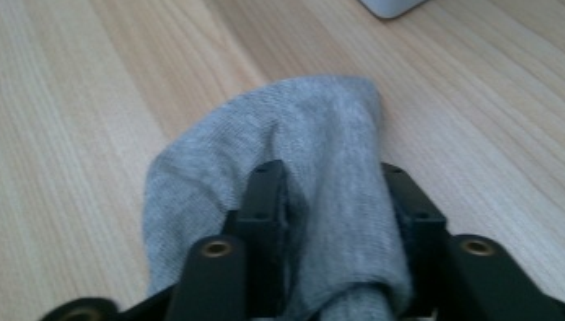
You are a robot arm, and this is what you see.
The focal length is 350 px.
Prompt: Would you say the spot at (108, 96) sits under 7.2 cm away from the camera?
Response: No.

Prompt: If I'm looking through this camera, how far away is the spot at (463, 246)? Tell me briefly.
Response: 6.7 cm.

Prompt: From the camera, how far is the spot at (313, 28)? Answer in a sentence.
Response: It's about 14.4 cm away.

Prompt: Find the real distance, not the image one, between the spot at (463, 246) and the spot at (313, 28). Answer in a sentence.
Response: It's about 10.7 cm.

Prompt: Distance from camera: which is greater, the spot at (396, 163) or the spot at (266, 241)? Tell me briefly.
Response: The spot at (396, 163).

Prompt: How far away from the viewer does the spot at (209, 109) sit? Answer in a sentence.
Response: It's 13.7 cm away.

